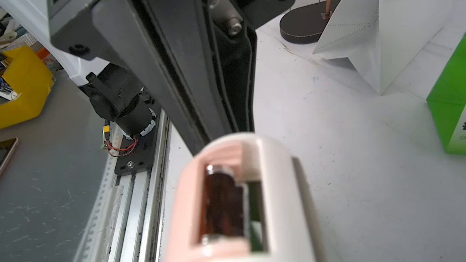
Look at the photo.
> distance left right from fingers to the white bag at pixel (410, 4)?
Right: 245 mm
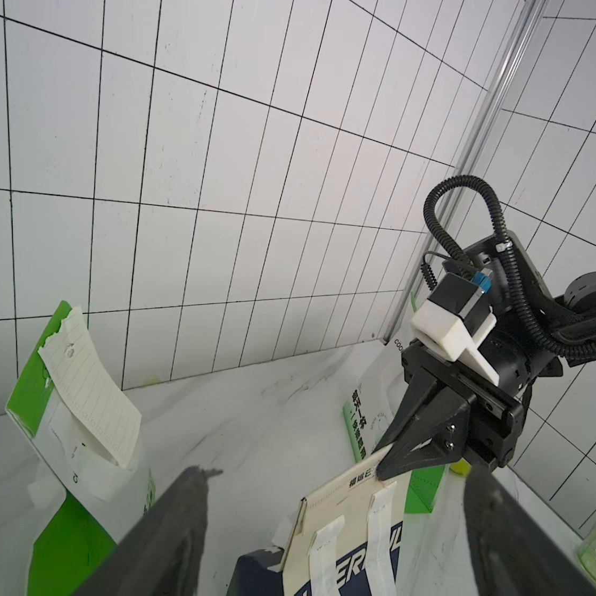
> distance left right from fingers to the lined receipt?
Left: 212 mm
